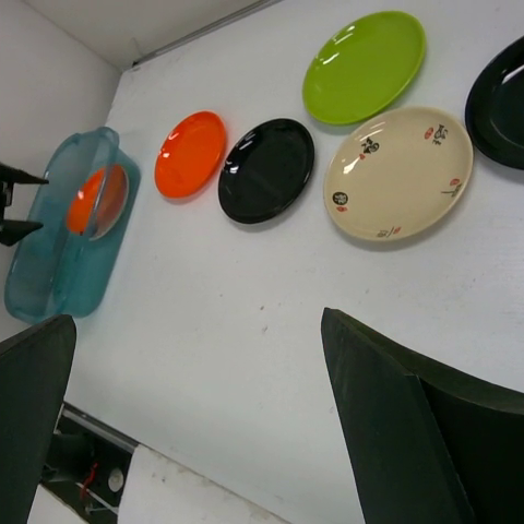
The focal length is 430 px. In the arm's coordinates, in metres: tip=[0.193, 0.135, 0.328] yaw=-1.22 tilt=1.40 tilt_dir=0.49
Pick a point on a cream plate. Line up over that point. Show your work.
Cream plate: pixel (399, 174)
Where the gripper would land: (447, 414)
Offset right in the picture ≈ 0.013 m (as if seen from straight overhead; perspective puts the point's pixel left of the landing spot)
Offset up in the picture ≈ 0.238 m
Picture right, in the arm's axes = (cos(yaw), sin(yaw)) = (cos(-1.22), sin(-1.22)) = (0.344, -0.939)
Picture up, in the arm's axes = (-sin(yaw), cos(yaw)) = (0.939, 0.344)
Move = offset right * picture right + offset up * picture up = 0.013 * (0.344, -0.939) + 0.238 * (0.939, 0.344) = (0.228, 0.070) m
Goal = tip + move = (0.193, 0.135) + (0.228, 0.070) = (0.421, 0.205) m
Distance to move = sqrt(0.228^2 + 0.070^2) = 0.239 m
Already lined up (within 0.02 m)? 0.239 >= 0.02, so no
